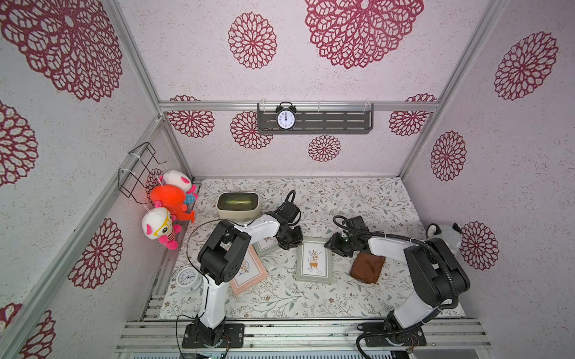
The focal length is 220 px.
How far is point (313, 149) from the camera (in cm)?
115.5
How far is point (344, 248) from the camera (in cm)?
84.3
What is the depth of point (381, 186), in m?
1.208
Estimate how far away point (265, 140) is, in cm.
110.9
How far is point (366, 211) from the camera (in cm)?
109.7
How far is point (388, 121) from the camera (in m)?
1.031
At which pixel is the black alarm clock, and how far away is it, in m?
(285, 118), 0.913 m
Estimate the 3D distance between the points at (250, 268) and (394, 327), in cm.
53.4
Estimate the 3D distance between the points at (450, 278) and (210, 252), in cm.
51.1
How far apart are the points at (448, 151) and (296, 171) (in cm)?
70.6
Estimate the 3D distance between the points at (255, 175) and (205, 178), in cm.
27.3
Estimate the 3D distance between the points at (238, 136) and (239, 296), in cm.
71.6
